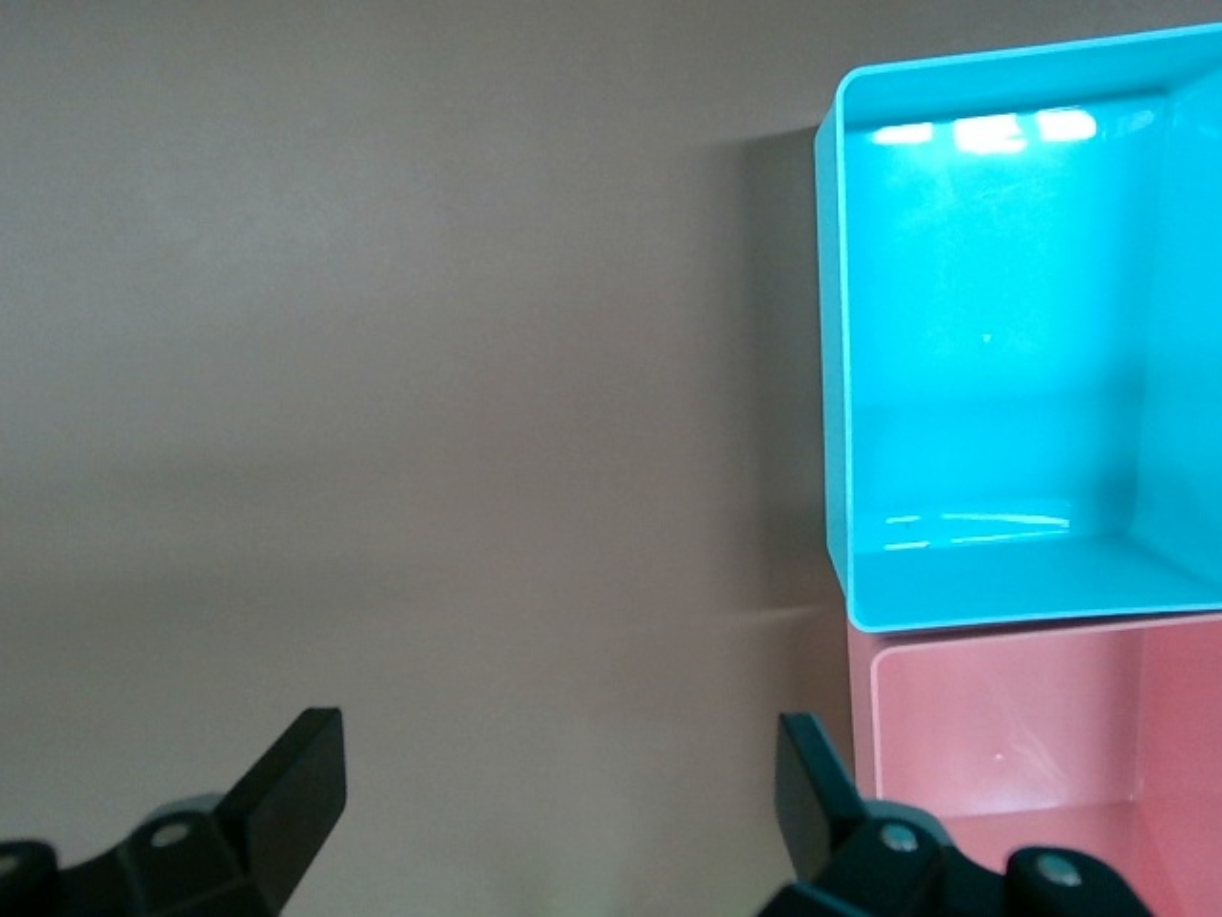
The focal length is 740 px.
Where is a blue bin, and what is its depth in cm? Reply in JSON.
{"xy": [1020, 201], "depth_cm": 47.7}
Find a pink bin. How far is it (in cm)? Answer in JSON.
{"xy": [1062, 736], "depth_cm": 56.9}
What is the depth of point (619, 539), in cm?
54.5
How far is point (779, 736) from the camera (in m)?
0.144
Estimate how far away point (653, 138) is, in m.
0.477
